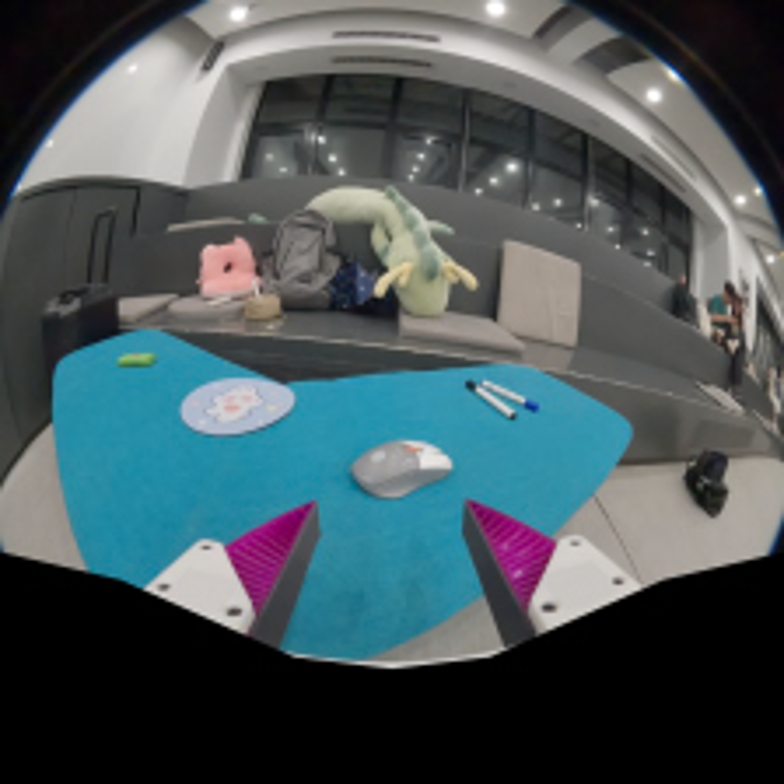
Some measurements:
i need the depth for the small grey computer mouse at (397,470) 0.325 metres.
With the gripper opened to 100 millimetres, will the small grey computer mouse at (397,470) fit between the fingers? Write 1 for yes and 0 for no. 1
